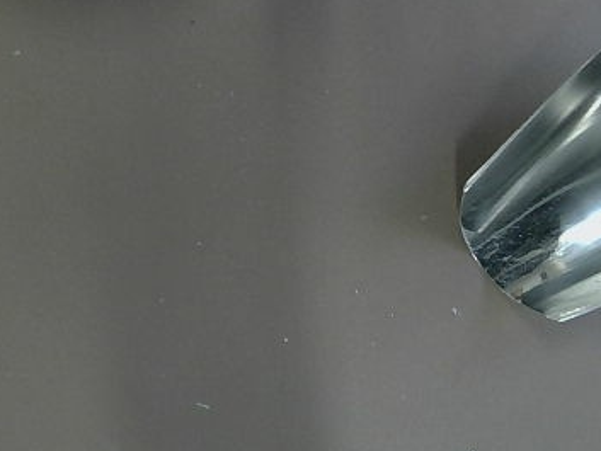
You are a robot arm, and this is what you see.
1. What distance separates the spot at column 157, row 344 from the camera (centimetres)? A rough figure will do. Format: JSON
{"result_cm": 36}
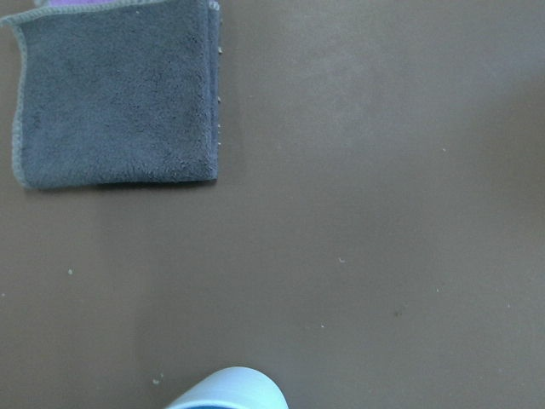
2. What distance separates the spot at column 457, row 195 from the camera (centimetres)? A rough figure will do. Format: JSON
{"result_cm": 24}
